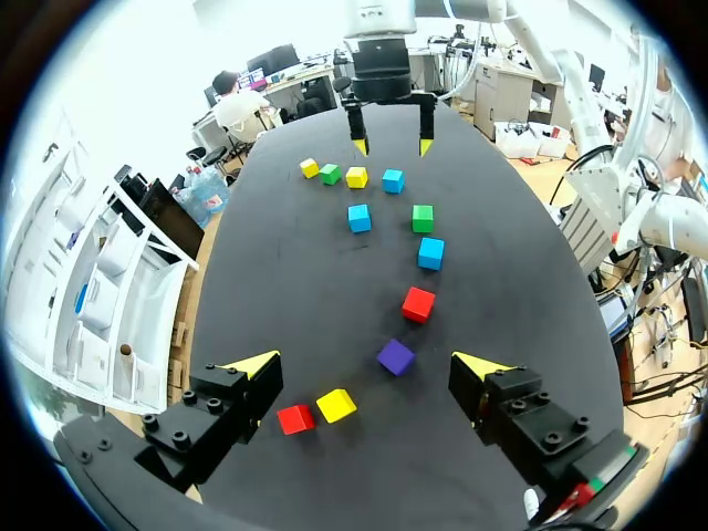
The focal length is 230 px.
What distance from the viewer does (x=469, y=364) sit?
0.088 meters

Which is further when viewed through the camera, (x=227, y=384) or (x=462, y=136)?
(x=462, y=136)

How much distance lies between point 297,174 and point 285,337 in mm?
387

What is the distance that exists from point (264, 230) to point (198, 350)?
0.258 meters

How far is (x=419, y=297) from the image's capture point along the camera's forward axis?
26.7cm

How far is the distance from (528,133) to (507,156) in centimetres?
32.8

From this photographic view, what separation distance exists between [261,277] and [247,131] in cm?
203.8

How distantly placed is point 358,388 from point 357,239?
221 mm

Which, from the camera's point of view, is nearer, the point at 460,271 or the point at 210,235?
the point at 460,271

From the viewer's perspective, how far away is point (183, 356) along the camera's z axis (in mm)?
1129

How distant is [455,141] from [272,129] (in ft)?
2.228

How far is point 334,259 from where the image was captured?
13.89 inches

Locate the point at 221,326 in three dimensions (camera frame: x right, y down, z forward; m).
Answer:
(-0.237, 0.093, 0.326)

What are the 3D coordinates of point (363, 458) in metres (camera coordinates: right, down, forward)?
(-0.002, 0.215, 0.203)

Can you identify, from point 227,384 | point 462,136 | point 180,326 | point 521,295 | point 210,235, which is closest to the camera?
point 227,384

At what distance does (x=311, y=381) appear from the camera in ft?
0.865

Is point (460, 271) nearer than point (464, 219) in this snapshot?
Yes

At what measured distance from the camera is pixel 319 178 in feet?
1.557

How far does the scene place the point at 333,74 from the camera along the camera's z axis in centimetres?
176.1

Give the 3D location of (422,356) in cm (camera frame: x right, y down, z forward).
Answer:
(6.8, 10.2, 25.8)

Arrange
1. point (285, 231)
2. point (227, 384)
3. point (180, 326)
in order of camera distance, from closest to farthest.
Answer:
point (227, 384) < point (285, 231) < point (180, 326)

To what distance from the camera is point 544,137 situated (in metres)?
1.340

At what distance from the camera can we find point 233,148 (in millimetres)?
2178
